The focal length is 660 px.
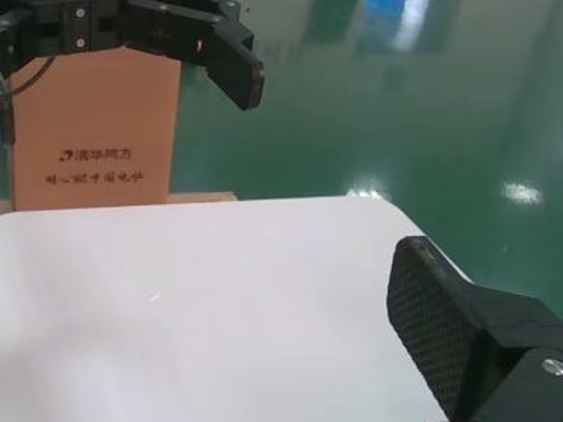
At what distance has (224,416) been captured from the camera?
0.602m

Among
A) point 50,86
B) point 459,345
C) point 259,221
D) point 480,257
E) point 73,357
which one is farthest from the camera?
point 480,257

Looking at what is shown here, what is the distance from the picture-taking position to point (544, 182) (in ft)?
8.681

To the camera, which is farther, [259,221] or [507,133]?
[507,133]

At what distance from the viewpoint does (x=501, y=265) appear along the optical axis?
2.182 metres

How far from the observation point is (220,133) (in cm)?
272.0

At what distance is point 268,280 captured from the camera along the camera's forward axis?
0.785m

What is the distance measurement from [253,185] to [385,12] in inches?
89.63

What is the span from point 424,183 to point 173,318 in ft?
6.409

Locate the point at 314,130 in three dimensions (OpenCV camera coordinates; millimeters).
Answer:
(121, -330, 2818)

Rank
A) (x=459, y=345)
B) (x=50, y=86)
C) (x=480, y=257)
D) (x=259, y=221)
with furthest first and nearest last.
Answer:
1. (x=480, y=257)
2. (x=50, y=86)
3. (x=259, y=221)
4. (x=459, y=345)

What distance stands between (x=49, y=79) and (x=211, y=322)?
0.935 metres

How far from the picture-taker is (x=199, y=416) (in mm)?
596

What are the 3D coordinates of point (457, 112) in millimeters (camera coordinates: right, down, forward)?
(745, -428, 3098)

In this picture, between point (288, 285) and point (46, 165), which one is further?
point (46, 165)

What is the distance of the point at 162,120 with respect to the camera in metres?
1.595

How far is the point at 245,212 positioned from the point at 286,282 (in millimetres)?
153

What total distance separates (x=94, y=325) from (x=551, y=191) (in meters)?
2.243

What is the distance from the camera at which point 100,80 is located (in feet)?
4.828

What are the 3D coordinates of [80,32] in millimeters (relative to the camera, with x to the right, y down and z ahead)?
(-98, -88, 312)

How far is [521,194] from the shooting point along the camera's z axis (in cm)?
255.9

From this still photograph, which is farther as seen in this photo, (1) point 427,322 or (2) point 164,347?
(2) point 164,347

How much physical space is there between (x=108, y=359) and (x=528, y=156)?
8.083 ft
